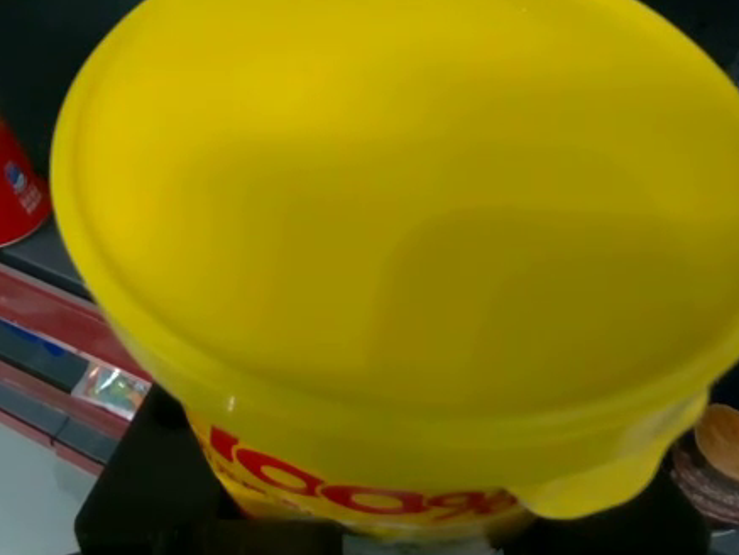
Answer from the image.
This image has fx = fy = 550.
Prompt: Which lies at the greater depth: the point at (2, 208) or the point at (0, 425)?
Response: The point at (0, 425).

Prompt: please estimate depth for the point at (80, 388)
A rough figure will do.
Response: 718 millimeters.

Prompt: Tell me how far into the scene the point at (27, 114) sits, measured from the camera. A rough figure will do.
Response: 422 millimeters.

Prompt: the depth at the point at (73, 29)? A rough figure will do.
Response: 473 millimeters.

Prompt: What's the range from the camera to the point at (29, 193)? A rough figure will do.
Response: 335 millimeters.

